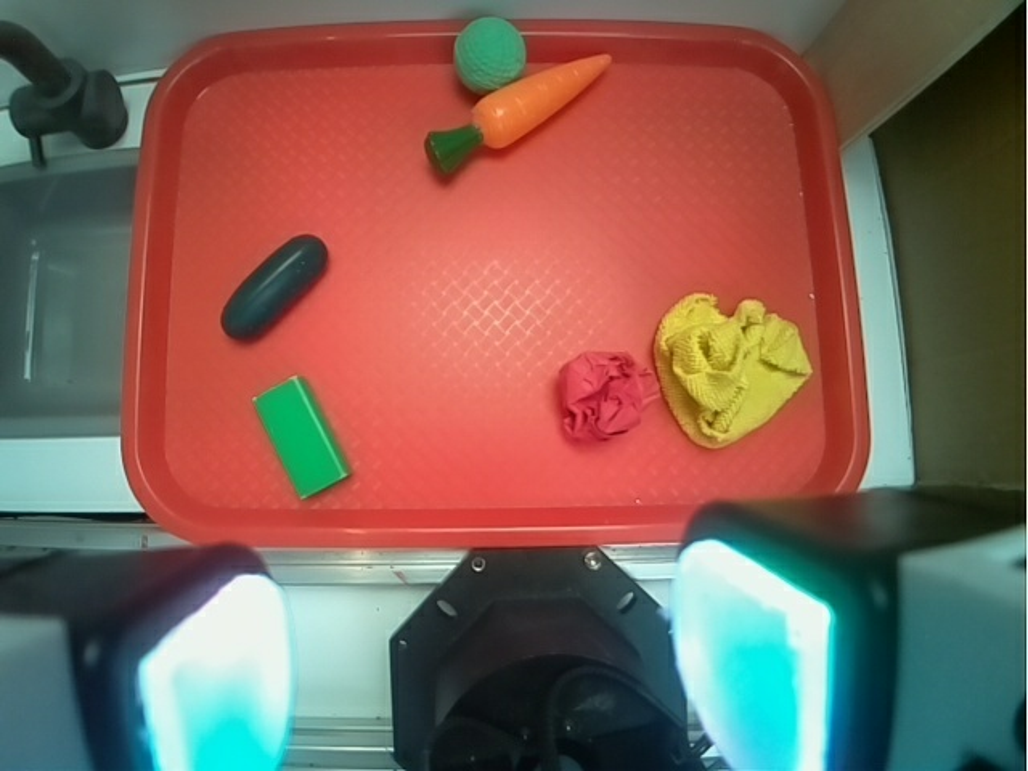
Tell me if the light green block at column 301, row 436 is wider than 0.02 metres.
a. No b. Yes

b. Yes

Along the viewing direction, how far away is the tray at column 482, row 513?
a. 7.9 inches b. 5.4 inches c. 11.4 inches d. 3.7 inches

c. 11.4 inches

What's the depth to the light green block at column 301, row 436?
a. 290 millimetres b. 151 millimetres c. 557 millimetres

a. 290 millimetres

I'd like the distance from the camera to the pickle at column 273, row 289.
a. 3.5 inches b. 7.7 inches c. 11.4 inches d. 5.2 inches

c. 11.4 inches

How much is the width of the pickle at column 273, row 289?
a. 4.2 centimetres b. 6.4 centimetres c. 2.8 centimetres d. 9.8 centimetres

c. 2.8 centimetres

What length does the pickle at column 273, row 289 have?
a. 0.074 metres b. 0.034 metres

a. 0.074 metres

